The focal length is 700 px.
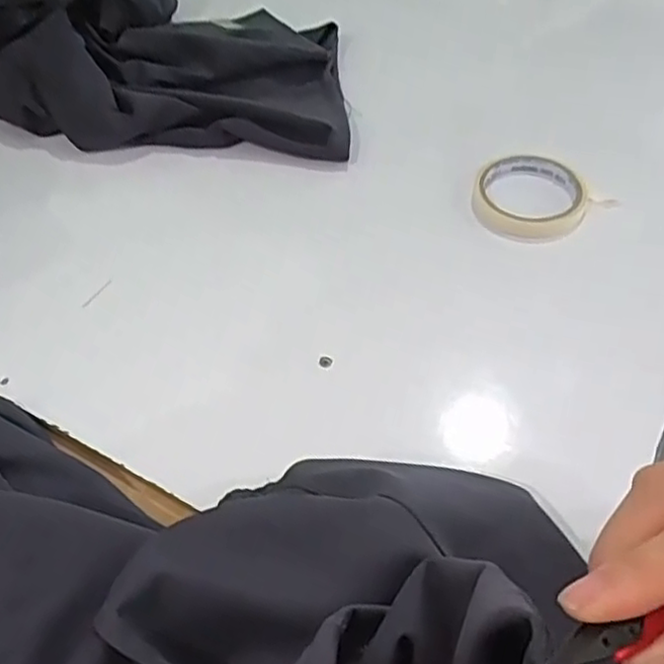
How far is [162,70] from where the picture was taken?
70.2 cm

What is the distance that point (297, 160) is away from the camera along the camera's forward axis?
0.629 meters

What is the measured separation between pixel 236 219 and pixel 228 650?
1.395ft

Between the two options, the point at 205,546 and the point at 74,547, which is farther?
the point at 74,547

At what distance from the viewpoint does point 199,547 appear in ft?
1.024

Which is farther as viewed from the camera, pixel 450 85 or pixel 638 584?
pixel 450 85

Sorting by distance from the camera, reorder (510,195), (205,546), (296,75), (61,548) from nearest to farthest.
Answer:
(205,546) < (61,548) < (510,195) < (296,75)

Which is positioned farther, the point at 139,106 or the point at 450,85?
the point at 450,85

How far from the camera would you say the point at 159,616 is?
29.9cm

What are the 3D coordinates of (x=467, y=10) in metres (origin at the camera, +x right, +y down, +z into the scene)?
(0.212, -0.505, 1.096)

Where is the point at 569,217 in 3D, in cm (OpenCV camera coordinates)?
(18.7, -9.1, 54.9)

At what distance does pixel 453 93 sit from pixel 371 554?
3.913 ft

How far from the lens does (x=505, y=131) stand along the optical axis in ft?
4.671

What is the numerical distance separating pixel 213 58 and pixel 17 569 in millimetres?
536

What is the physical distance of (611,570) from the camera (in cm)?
19.3

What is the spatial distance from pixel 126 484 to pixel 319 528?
17.1cm

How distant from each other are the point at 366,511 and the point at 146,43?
0.582 m

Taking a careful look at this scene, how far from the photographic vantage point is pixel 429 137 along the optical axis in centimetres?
147.8

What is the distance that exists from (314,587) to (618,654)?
0.143m

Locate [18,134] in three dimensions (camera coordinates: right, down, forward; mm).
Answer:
(-302, -191, 671)

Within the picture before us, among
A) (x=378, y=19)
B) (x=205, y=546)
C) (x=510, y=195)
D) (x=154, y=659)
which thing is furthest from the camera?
(x=378, y=19)

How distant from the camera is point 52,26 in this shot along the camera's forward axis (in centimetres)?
69.3

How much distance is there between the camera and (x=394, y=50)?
4.120 ft
